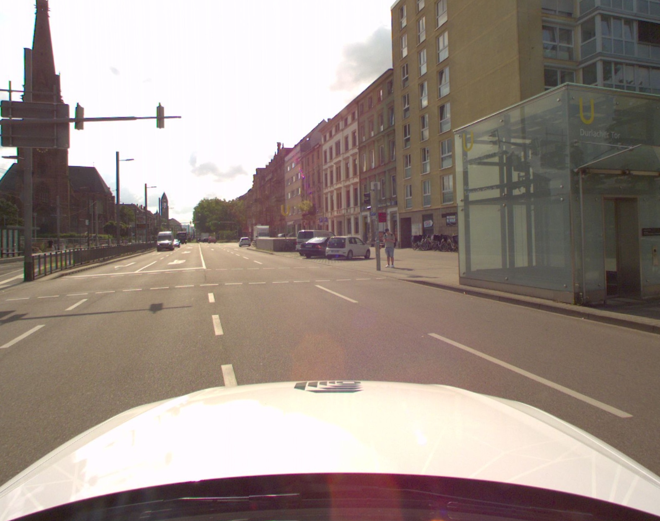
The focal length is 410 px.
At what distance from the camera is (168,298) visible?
980 centimetres

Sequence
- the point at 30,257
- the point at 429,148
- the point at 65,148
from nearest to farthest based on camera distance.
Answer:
the point at 65,148 → the point at 429,148 → the point at 30,257

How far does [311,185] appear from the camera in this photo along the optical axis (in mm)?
66898

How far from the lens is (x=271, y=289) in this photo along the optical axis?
1096 cm

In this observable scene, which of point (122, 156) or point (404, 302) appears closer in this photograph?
point (404, 302)

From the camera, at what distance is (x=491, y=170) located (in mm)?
9998

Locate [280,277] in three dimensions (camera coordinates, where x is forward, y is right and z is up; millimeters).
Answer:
(13926, -1685, -535)

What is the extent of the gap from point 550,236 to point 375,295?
13.2ft

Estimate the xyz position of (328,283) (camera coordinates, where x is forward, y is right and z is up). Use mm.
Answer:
(12418, -42, -644)

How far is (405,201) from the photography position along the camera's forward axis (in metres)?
37.5

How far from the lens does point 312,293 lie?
10225 millimetres

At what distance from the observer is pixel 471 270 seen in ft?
35.9

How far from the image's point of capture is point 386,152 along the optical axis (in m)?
40.5

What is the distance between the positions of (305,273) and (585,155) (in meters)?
9.87

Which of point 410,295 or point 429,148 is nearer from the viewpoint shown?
point 410,295

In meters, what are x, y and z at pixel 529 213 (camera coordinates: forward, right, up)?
(9.02, 4.40, 1.05)

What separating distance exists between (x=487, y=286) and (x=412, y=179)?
1046 inches

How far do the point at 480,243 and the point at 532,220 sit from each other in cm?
177

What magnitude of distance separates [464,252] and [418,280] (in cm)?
189

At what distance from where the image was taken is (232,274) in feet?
49.6

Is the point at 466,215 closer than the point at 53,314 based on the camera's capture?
No

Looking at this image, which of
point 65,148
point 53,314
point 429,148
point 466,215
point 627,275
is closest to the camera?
point 53,314

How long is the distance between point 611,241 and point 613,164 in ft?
6.45
